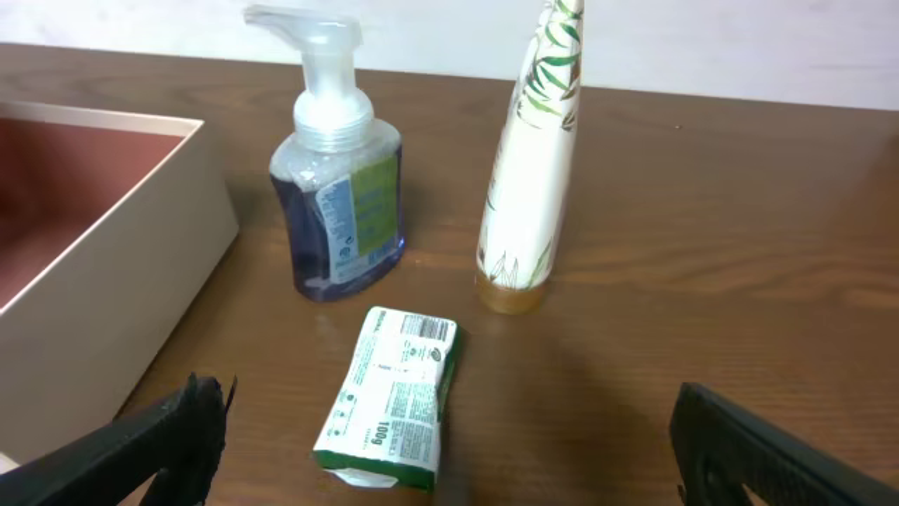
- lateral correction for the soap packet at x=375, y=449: left
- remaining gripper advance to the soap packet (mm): 73
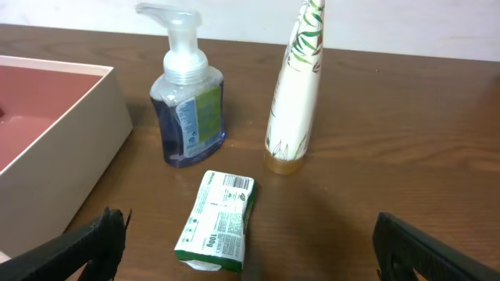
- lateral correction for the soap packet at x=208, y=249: left
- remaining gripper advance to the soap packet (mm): 73
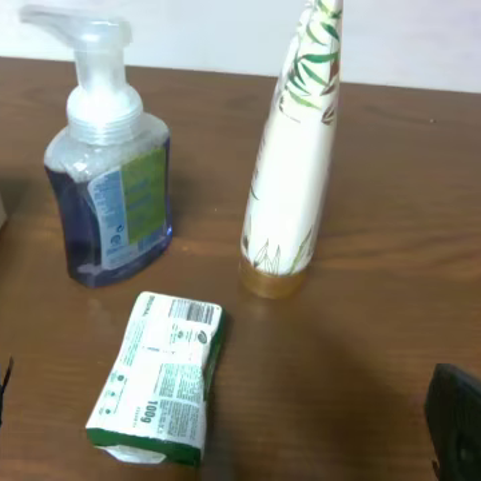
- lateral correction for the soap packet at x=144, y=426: left
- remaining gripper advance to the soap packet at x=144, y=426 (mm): 73
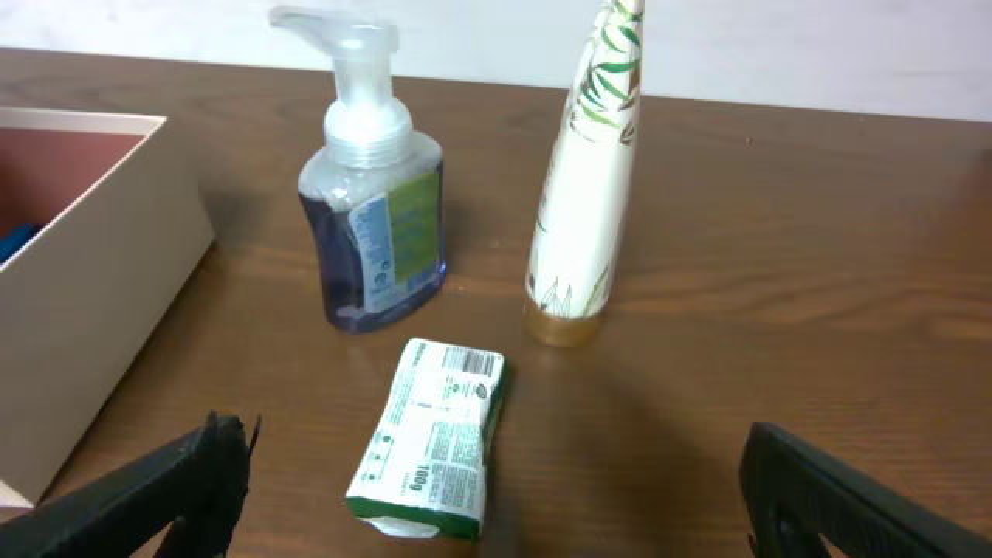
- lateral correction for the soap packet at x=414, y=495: left
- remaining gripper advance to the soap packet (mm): 73
